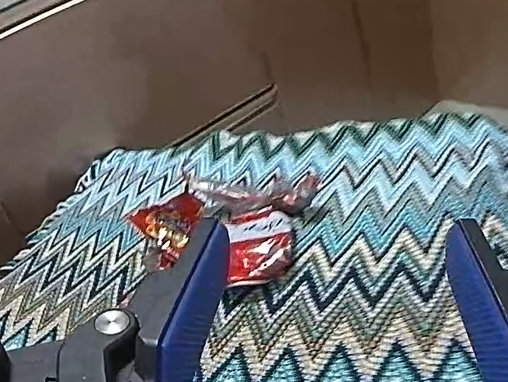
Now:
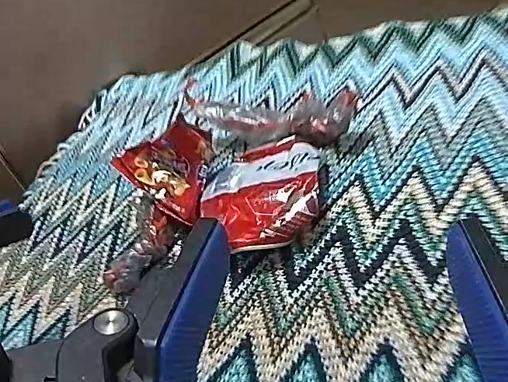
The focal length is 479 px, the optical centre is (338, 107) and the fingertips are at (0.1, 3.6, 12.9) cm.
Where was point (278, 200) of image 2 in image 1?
[261, 251]
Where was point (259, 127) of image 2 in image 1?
[242, 200]
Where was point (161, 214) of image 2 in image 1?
[166, 261]
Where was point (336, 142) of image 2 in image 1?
[301, 213]
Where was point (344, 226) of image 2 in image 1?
[309, 271]
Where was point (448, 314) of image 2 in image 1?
[383, 327]
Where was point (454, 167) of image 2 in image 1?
[389, 231]
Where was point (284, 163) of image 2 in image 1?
[264, 226]
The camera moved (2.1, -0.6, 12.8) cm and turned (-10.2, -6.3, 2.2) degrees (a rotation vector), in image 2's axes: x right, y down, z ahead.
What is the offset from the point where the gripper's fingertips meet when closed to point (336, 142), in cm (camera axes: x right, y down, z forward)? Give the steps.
In image 1: (301, 213)
Lens distortion: small
Corrected for the turn = (301, 213) rotated by (10.2, 6.3, -2.2) degrees = (356, 126)
Shift in x = 356 - 336 = 20 px
Pixels from centre = 356 - 338 = 18 px
Depth = (focal length · move right - pixels from centre · move ahead) / shift = (479 · 2.1 - 18 · 12.8) / 20 = (1005.9 - 230.4) / 20 = 775.5 / 20 = 38.8 cm
Right of the camera = (x - centre x) · depth / focal length = (336 - 338) · 38.8 / 479 = -0.2 cm
Down from the camera = (y - centre y) · depth / focal length = (142 - 107) · 38.8 / 479 = 2.8 cm
From the fingertips = (right, down, depth) - fingertips = (-0.2, 2.8, 38.8) - (0.1, 3.6, 12.9) = (-0.3, -0.8, 25.9) cm
Would closing now pinch that exact spot? no
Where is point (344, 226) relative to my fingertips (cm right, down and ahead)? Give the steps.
In image 1: (309, 271)
Lens distortion: too large to triangulate
Depth by eye ≈ 31.3 cm
Right of the camera = (x - centre x) · depth / focal length = (344 - 338) · 31.3 / 479 = 0.4 cm
Down from the camera = (y - centre y) · depth / focal length = (226 - 107) · 31.3 / 479 = 7.8 cm
From the fingertips = (right, down, depth) - fingertips = (0.4, 7.8, 31.3) - (0.1, 3.6, 12.9) = (0.3, 4.2, 18.4) cm
Would closing now pinch that exact spot? no
